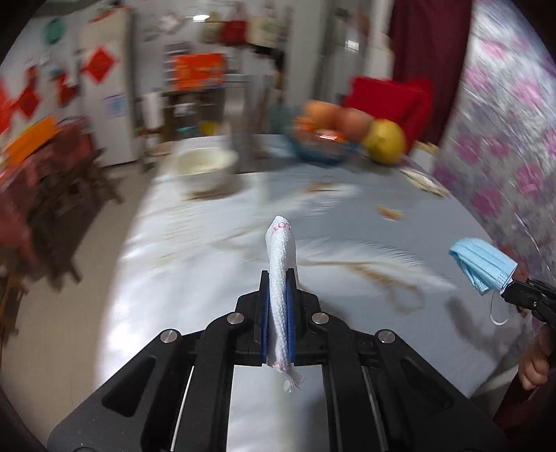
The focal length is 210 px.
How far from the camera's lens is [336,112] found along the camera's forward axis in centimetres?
42.9

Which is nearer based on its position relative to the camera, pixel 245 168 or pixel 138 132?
pixel 245 168

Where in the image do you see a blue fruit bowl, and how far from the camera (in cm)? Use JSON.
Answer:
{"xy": [321, 142], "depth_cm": 44.0}

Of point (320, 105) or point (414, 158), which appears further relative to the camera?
point (414, 158)

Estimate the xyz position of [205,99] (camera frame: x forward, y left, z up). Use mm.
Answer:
(1619, 653, 1111)

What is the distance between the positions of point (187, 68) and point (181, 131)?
2.027ft

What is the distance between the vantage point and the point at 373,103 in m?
0.884

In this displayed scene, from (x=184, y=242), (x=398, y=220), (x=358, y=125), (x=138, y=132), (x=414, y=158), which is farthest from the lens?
(x=138, y=132)

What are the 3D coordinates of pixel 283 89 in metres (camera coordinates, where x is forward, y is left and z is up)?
(1.868, -0.053, 1.352)

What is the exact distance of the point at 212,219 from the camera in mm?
316

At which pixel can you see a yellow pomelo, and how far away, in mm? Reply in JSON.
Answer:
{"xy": [386, 140], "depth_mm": 483}

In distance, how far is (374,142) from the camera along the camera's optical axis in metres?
0.502

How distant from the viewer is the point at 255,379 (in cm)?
15.9

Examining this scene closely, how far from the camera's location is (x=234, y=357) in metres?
0.068

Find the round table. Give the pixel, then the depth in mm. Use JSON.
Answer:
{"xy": [215, 278], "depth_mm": 240}

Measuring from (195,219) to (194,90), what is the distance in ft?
5.651

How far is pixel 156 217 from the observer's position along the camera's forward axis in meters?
0.312

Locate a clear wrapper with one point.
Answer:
(422, 181)

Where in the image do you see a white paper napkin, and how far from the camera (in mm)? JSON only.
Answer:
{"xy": [279, 264], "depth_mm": 124}

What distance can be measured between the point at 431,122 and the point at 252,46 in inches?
71.16

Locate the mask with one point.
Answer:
(481, 264)

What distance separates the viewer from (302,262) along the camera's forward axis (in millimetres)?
270

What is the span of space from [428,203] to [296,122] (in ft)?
1.184
